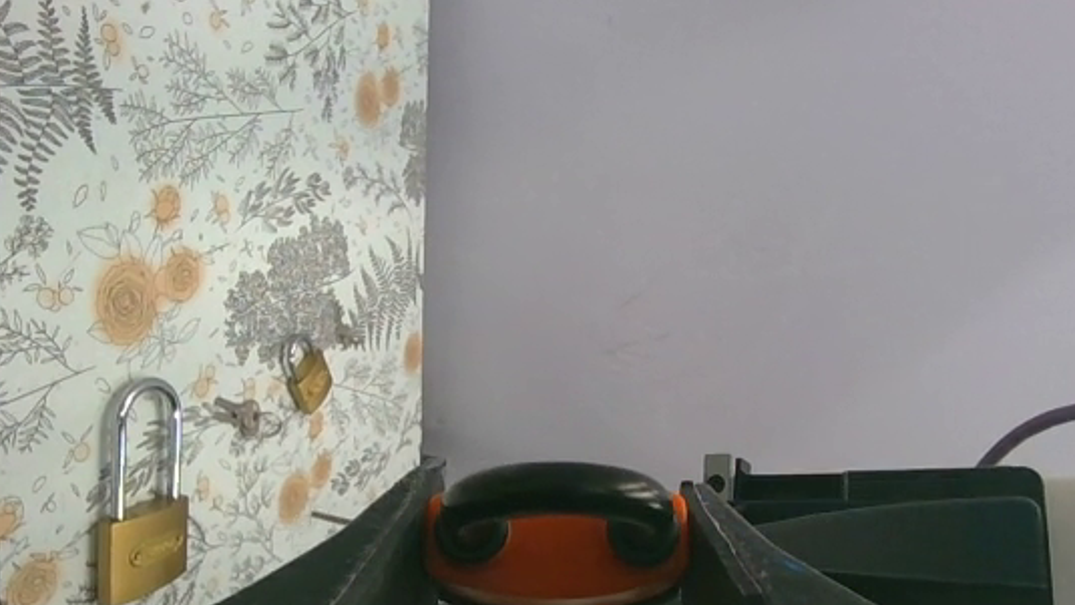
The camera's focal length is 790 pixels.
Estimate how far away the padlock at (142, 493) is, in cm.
41.9
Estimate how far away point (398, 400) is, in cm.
73.3
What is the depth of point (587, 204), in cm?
73.3
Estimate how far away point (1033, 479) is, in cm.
19.9
